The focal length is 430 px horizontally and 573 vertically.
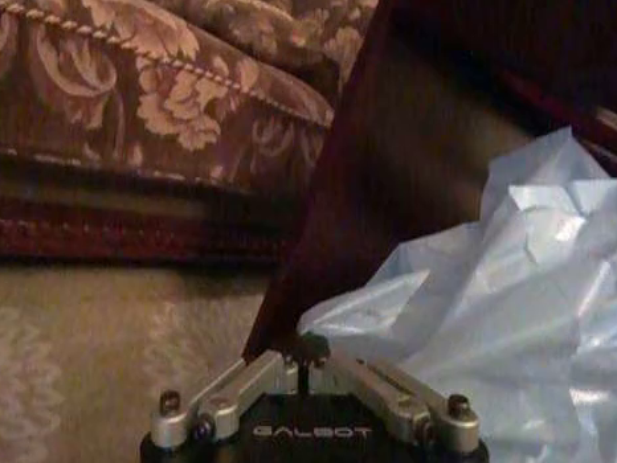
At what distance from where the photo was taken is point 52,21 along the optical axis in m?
0.60

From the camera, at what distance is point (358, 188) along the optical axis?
690mm

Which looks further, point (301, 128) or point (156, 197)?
point (301, 128)

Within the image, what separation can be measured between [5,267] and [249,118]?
1.781 feet

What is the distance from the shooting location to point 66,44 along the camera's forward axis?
626mm

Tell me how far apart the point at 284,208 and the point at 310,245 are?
459 mm

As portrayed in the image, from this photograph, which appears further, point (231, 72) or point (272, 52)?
point (272, 52)

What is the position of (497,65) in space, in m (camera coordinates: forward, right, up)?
(0.532, 0.227, 0.152)

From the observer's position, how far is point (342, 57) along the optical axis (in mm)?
1265

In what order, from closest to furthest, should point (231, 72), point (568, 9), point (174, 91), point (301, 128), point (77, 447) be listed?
point (568, 9) → point (77, 447) → point (174, 91) → point (231, 72) → point (301, 128)

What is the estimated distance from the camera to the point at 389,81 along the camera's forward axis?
64.1 cm

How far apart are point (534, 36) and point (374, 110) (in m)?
0.22

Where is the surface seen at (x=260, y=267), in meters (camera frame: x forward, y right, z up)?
(1.307, -0.150, -0.081)

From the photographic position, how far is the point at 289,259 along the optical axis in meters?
0.71

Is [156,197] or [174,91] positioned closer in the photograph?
[174,91]

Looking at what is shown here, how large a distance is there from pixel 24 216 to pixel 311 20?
37.77 inches

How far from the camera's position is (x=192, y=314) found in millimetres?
1039

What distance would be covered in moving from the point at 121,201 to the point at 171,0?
2.097 feet

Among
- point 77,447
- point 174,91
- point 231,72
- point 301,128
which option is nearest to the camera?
point 77,447

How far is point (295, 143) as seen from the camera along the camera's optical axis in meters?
1.06

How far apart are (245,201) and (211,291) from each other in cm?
20.4

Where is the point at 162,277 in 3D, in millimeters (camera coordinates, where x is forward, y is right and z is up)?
(1060, -368, -85)

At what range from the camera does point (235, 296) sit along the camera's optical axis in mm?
1164
